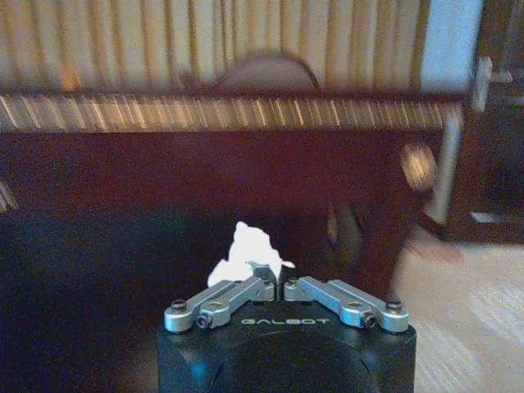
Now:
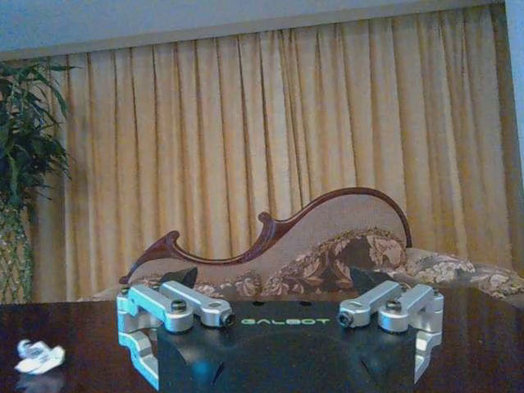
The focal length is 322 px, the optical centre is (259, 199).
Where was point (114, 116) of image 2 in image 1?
out of view
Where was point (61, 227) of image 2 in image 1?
out of view
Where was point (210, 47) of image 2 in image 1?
out of view
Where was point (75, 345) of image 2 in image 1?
out of view
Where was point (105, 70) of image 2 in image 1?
out of view
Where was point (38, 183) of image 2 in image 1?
out of view
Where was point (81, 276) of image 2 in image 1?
out of view
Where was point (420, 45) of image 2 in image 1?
out of view
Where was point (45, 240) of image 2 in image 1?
out of view
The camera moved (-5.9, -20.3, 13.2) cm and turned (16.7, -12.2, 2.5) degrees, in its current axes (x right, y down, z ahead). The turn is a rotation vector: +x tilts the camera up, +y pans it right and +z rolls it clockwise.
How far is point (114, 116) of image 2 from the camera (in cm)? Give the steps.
Same point in image 1: out of view, so can't triangulate
Depth: about 255.4 cm
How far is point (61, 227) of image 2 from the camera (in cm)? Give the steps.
Same point in image 1: out of view, so can't triangulate
Depth: about 256.2 cm
